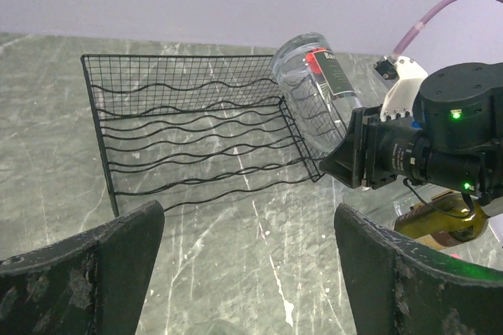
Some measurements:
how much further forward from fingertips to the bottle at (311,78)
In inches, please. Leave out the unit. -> 11.2
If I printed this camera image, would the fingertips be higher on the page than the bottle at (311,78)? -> no
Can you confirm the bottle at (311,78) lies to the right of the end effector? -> yes
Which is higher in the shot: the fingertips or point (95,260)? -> the fingertips
